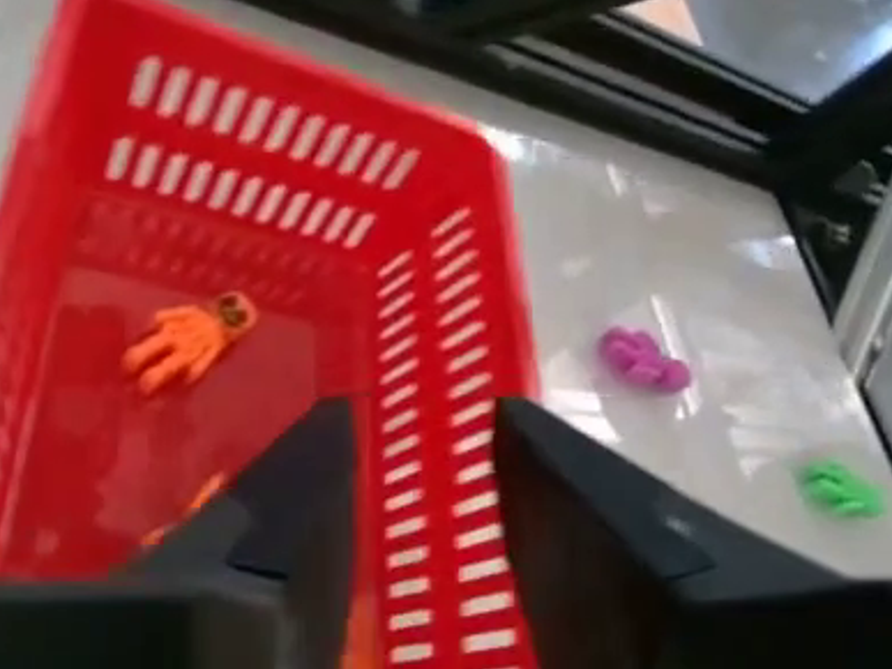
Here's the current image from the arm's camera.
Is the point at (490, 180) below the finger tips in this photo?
No.

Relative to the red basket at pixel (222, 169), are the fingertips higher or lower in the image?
The fingertips are lower in the image.

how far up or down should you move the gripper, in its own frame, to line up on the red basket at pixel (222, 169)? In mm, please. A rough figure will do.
Should be 22 mm up.

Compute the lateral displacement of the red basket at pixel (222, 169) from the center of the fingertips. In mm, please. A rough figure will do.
45 mm left.

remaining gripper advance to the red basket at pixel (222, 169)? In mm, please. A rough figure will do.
Roughly 96 mm ahead of the tips.

